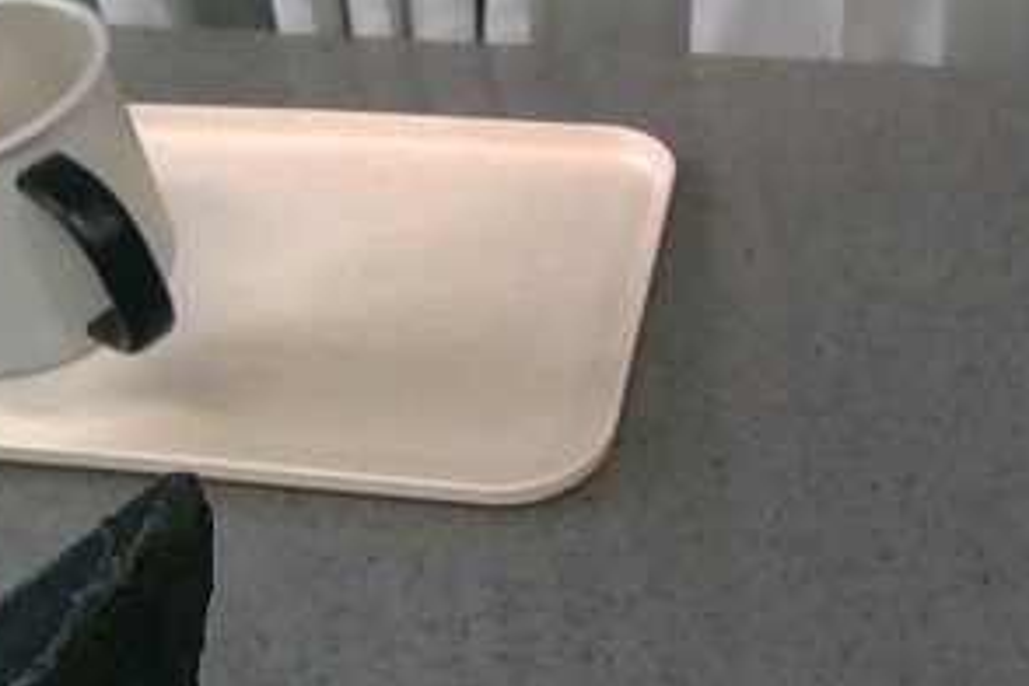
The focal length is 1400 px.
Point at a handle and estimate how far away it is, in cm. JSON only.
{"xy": [57, 183], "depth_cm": 40.2}
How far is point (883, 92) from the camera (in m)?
0.671
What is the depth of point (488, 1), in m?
0.715
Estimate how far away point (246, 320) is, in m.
0.521
